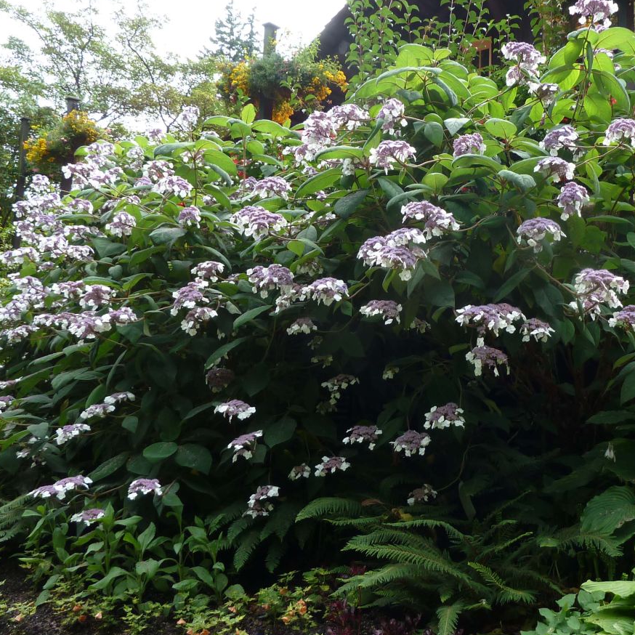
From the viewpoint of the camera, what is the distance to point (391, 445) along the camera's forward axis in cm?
298

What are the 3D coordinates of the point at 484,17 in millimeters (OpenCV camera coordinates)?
(2278, -4108, 9001)

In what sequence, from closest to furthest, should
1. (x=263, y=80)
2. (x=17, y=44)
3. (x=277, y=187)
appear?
(x=277, y=187) < (x=263, y=80) < (x=17, y=44)

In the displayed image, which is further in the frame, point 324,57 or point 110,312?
point 324,57

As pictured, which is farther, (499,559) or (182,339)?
(182,339)

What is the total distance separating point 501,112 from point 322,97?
19.8ft

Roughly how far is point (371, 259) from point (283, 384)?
1016 millimetres

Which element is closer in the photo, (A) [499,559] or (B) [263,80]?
(A) [499,559]

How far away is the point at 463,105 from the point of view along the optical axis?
2933 millimetres

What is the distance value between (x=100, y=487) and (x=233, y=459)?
76cm

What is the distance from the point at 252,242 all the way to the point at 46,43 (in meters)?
28.3

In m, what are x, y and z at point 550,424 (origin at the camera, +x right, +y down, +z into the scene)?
(1.00, 0.46, 2.86)

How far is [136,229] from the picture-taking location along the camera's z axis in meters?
3.28

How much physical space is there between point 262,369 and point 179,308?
477mm

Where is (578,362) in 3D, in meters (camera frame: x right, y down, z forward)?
(1.01, 0.17, 2.59)

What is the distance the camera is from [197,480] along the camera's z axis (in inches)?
118

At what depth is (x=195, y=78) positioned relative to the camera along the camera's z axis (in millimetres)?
28315

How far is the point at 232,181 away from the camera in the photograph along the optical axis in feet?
11.9

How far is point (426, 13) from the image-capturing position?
386 inches

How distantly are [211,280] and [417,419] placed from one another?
111 centimetres

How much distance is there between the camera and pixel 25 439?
3512mm

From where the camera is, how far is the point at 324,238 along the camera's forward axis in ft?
9.07

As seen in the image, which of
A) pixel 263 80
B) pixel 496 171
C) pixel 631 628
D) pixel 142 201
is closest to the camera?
pixel 631 628
